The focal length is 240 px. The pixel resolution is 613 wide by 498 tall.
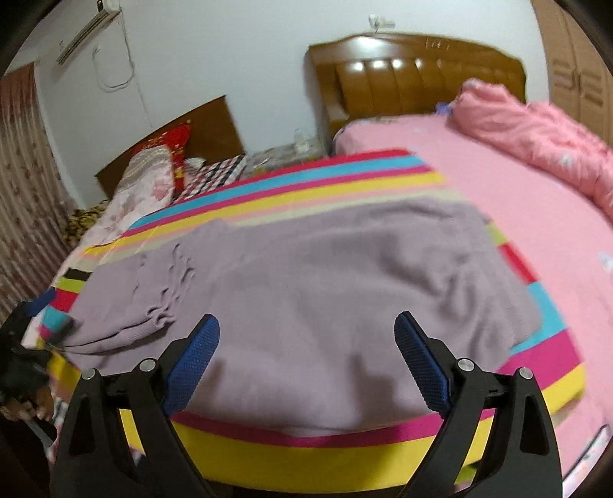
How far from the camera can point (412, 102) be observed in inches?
44.61

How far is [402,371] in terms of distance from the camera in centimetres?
13.9

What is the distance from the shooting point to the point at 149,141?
1.257 metres

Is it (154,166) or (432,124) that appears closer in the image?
(432,124)

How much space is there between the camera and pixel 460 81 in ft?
3.233

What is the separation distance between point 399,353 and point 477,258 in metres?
0.121

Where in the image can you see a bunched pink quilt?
[536,130]

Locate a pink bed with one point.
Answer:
(517, 199)

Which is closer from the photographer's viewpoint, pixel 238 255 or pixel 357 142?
pixel 238 255

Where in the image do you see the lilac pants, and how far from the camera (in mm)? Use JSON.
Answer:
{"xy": [314, 276], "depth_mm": 235}

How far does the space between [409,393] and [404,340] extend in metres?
0.063

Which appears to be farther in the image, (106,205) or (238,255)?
(106,205)

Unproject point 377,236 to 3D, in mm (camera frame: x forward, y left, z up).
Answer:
(247, -74, 20)

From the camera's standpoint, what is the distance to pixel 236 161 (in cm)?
140.5

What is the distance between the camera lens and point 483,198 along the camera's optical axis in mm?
416

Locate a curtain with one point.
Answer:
(23,199)

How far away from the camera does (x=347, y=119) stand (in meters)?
1.254

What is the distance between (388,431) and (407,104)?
1.558 metres

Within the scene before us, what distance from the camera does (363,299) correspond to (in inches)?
7.77

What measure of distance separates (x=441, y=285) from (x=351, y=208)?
0.485 feet

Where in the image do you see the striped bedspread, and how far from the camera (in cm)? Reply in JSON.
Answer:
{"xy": [326, 444], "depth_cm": 12.1}

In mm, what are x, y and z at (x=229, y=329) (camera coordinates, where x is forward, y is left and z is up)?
(210, 75, -71)
